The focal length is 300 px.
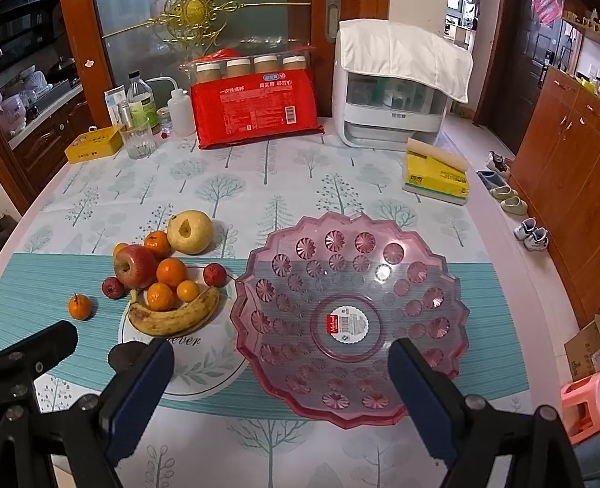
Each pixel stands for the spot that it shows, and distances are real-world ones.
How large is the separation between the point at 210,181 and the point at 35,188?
135.1 cm

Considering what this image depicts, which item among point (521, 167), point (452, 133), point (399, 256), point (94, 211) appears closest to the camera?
point (399, 256)

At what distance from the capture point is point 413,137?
2.055 feet

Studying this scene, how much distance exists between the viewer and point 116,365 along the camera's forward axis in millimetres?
277

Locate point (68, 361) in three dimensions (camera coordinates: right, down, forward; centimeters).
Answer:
(-33.6, 16.9, 30.3)

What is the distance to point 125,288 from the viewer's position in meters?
0.393

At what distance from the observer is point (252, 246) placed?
0.456m

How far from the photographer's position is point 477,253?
0.458 meters

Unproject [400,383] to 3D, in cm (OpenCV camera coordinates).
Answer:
(4.1, 5.5, 10.3)

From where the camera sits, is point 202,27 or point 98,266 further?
point 202,27

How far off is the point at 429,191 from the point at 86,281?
0.657m

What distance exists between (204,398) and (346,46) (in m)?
0.618

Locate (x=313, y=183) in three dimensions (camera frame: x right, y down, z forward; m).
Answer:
(0.027, -0.117, 0.561)

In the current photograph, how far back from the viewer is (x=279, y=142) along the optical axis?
2.196 ft

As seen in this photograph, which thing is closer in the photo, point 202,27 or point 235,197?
point 235,197

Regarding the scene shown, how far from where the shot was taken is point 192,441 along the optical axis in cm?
26.2

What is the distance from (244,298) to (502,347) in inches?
14.83

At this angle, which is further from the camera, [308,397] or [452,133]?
[452,133]

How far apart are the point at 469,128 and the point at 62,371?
3421 mm

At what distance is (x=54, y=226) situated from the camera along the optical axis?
0.483m

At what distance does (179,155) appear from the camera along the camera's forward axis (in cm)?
63.7

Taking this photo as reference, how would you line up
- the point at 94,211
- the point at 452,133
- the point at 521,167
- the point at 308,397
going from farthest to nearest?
the point at 452,133 → the point at 521,167 → the point at 94,211 → the point at 308,397

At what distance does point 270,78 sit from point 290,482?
722 mm
